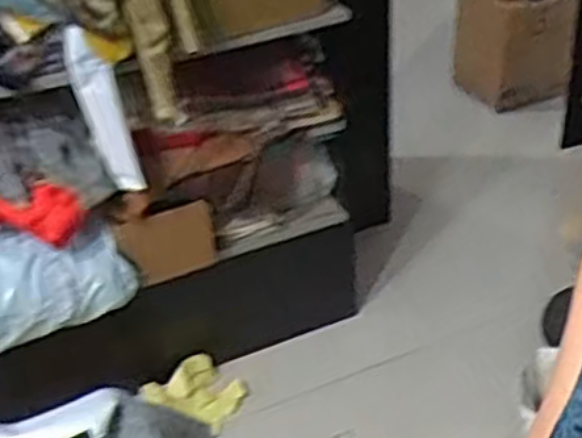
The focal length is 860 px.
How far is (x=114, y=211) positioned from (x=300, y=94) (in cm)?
44.1

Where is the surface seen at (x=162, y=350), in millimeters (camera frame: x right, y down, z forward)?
(-286, 297, 1981)

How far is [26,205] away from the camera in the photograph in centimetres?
162.6

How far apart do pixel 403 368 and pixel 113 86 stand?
3.070 ft

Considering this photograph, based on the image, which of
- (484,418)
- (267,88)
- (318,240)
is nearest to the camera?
(267,88)

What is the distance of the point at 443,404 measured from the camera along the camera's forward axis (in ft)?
6.432

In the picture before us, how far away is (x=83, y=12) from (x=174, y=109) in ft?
0.931

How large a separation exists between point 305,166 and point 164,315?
0.440 meters

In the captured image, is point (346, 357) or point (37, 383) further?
point (346, 357)

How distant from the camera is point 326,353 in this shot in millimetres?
2057

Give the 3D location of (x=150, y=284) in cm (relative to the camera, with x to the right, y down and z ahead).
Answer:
(-28.1, 13.5, 179.6)

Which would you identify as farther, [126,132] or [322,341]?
[322,341]

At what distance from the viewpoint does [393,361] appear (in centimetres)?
202.1

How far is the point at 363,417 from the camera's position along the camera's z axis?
192.9 centimetres

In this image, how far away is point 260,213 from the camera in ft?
6.188

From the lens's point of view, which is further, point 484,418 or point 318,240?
point 318,240

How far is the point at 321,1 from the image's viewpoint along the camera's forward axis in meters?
1.701

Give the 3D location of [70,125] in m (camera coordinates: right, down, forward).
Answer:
(-0.385, -0.163, 1.601)

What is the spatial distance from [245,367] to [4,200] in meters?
0.680

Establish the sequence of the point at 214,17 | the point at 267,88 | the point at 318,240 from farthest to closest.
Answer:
the point at 318,240 > the point at 267,88 > the point at 214,17

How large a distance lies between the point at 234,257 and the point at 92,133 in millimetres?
429

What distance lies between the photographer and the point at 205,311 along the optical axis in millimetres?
1981

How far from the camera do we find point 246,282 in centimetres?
200.0
